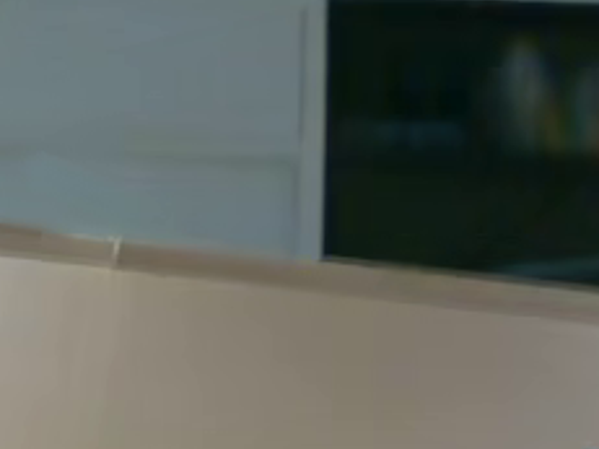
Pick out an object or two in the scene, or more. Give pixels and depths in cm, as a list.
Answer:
- plain tan panel (125, 413): 82.9 cm

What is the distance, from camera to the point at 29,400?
0.82m

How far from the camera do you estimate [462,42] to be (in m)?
2.25

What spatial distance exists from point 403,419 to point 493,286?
16.5 centimetres

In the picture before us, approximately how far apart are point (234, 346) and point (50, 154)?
157.6cm

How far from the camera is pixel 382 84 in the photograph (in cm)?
220.3

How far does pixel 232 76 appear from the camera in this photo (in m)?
2.38

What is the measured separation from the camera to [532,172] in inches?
85.42

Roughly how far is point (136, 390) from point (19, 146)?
161.0 centimetres

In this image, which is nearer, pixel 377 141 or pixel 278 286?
pixel 278 286

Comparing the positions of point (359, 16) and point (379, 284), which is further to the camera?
point (359, 16)

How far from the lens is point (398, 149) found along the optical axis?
2.16m

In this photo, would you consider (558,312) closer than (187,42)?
Yes

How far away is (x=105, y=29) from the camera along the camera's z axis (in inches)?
93.59

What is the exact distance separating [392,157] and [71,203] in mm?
856

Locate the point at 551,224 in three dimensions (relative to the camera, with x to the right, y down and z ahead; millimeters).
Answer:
(576, -2, 2138)

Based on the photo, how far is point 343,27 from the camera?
7.355ft

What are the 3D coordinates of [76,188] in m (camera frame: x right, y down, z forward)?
(-0.614, -0.100, 2.260)
